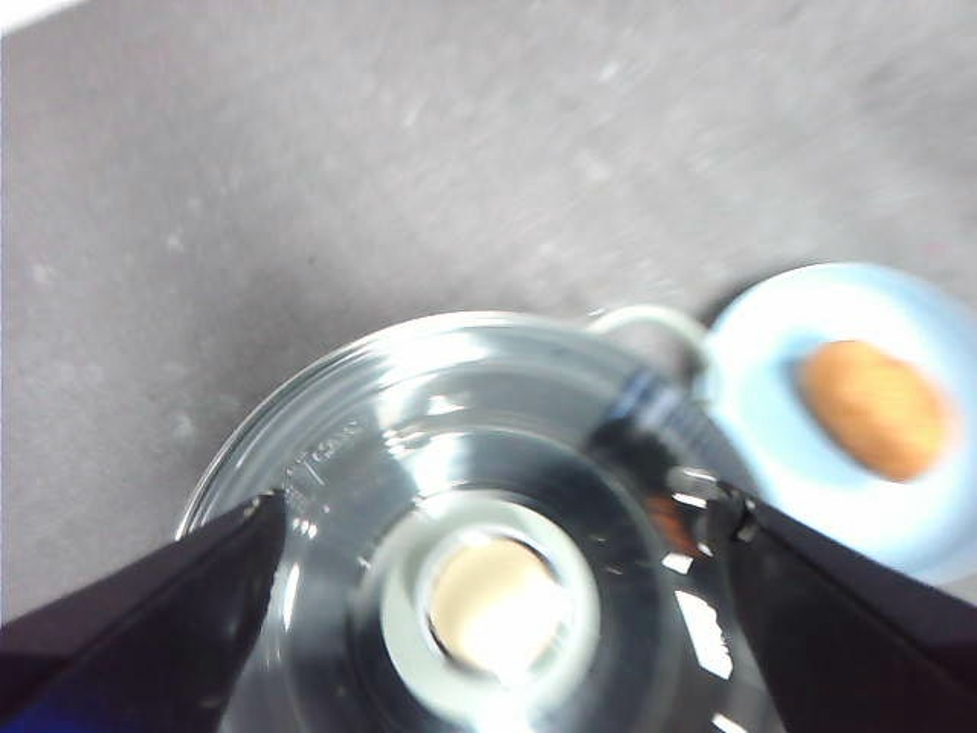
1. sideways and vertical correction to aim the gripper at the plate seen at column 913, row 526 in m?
Lining the jaws up with the plate seen at column 913, row 526 requires a translation of 0.248 meters to the right and 0.164 meters down.
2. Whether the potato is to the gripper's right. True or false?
true
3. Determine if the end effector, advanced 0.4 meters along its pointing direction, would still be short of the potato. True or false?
false
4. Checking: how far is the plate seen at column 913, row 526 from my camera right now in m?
Relative to the camera, the plate seen at column 913, row 526 sits at a depth of 0.417 meters.
